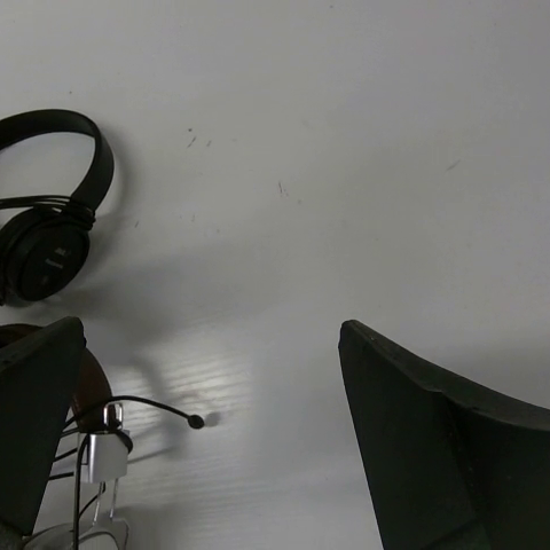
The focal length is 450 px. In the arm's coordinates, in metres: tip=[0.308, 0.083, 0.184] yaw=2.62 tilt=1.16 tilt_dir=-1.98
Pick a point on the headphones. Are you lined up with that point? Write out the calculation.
Headphones: pixel (26, 260)
Going straight down, the gripper lands at: (278, 366)
Offset right in the picture ~ -0.159 m
Offset up in the picture ~ 0.066 m
Picture right, in the arm's axes = (cos(yaw), sin(yaw)) = (cos(2.62), sin(2.62)) = (-0.867, 0.498)
Picture up, in the arm's axes = (-sin(yaw), cos(yaw)) = (-0.498, -0.867)
Move = offset right * picture right + offset up * picture up = -0.159 * (-0.867, 0.498) + 0.066 * (-0.498, -0.867) = (0.105, -0.136) m
New position = tip + move = (0.308, 0.083) + (0.105, -0.136) = (0.413, -0.053) m
Length of the move = sqrt(0.105**2 + (-0.136)**2) = 0.172 m
Lined up (within 0.02 m)? 0.172 >= 0.02, so no
